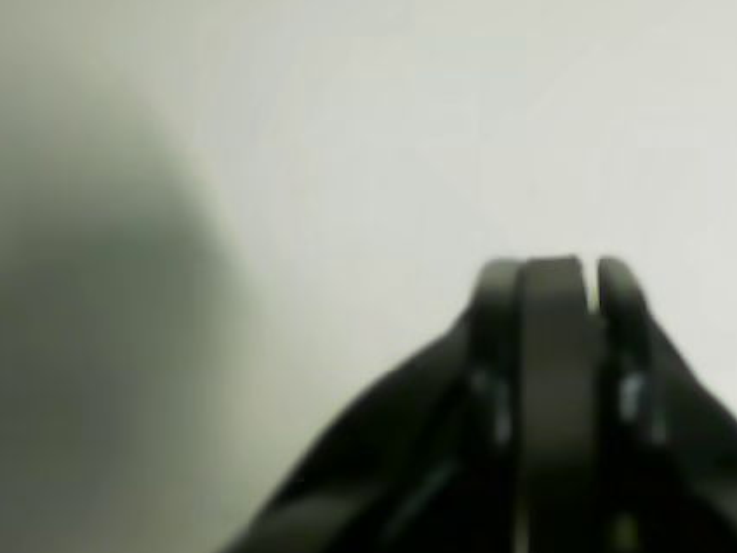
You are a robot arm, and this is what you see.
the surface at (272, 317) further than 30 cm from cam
no
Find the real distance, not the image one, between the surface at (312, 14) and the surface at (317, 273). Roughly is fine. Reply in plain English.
Close to 6 cm.
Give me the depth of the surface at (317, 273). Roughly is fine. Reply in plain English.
Roughly 23 cm.
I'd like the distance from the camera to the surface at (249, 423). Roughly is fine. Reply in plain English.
Looks like 23 cm.
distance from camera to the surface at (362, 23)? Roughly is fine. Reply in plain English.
Approximately 24 cm.
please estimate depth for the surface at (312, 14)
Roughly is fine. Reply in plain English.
Maybe 24 cm.
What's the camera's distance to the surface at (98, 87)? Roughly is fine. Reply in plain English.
Roughly 25 cm from the viewpoint.
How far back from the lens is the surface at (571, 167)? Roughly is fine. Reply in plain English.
Roughly 22 cm.
